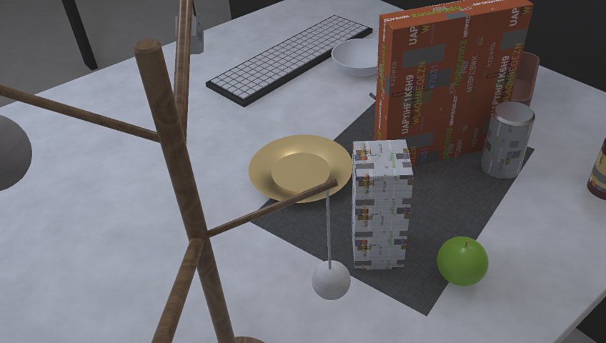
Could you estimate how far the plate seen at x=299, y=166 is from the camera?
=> about 96.9cm
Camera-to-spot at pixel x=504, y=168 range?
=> about 90.0cm
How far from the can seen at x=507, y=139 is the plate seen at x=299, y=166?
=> about 35.6cm
